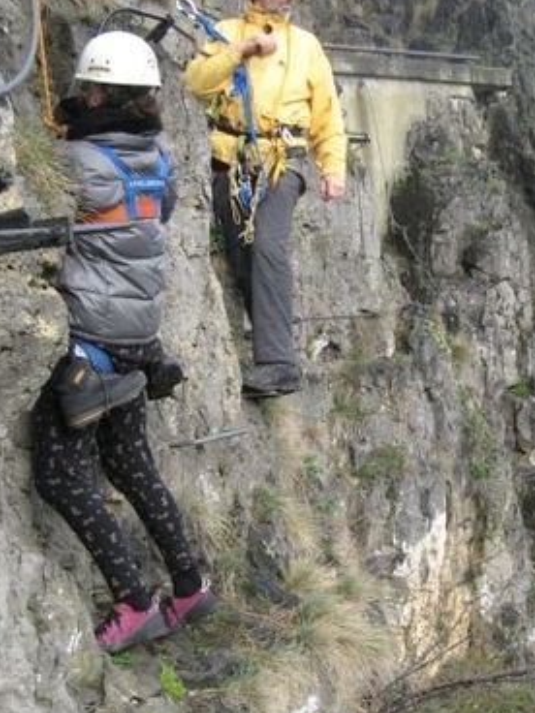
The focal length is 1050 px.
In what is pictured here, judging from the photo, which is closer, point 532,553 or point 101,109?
point 101,109

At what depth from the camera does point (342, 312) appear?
8483 millimetres

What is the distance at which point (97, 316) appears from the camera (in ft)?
13.0

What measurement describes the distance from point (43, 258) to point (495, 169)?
8221 mm

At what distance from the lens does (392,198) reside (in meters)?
10.4

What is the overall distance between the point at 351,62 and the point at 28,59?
23.5ft

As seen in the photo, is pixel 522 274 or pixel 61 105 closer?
pixel 61 105

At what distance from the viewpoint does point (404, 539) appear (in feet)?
25.4

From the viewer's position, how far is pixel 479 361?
32.8ft

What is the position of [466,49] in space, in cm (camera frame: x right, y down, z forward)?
(230, -355, 1215)

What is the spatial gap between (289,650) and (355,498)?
2959mm

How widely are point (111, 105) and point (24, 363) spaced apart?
1.24 meters

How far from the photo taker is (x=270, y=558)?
212 inches

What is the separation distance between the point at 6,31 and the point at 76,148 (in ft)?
3.32

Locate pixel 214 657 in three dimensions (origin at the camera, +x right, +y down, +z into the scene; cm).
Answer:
(-23, 128, 441)

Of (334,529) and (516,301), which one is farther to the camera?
(516,301)

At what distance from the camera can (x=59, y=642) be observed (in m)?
3.83

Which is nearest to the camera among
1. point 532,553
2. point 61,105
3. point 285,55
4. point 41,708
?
point 41,708

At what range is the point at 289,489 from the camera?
21.0 ft

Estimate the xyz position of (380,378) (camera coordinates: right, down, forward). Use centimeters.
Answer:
(90, 18, 827)

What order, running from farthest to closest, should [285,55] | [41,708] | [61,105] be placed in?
[285,55]
[61,105]
[41,708]

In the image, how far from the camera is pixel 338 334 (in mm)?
8401

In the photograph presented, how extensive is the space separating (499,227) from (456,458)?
293 cm
